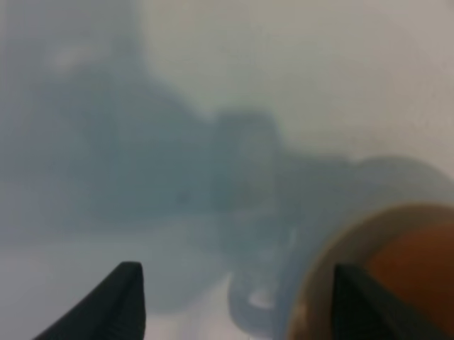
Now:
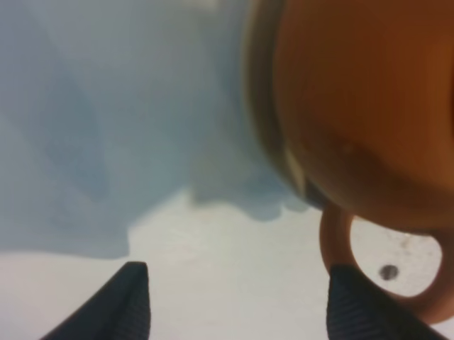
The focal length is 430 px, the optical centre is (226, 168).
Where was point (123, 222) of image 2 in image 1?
out of view
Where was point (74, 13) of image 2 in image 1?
[168, 300]
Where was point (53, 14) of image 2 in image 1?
[154, 300]
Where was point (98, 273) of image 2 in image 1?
out of view
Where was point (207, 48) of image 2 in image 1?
[263, 329]
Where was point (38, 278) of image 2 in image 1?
out of view
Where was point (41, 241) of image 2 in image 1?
out of view
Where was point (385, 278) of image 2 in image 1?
out of view
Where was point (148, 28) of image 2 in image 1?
[220, 312]
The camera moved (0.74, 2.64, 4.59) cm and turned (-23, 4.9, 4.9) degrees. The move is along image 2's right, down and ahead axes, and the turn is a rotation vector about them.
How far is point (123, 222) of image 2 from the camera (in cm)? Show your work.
In image 1: out of view, so can't triangulate
Depth by eye ≈ 13.6 cm
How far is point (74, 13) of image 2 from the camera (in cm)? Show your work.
In image 1: (168, 300)
Lens distortion: small
Corrected for the turn = (168, 300) rotated by (23, -4.9, -4.9) degrees = (137, 130)
Disparity in y = 130 - 13 = 117 px
Pixels from centre = 130 - 168 = -38 px
Depth = (focal length × move down - pixels from centre × move ahead) / disparity = (430 × 2.64 - (-38) × 4.59) / 117 = (1135.2 - (-174.42)) / 117 = 1309.62 / 117 = 11.2 cm
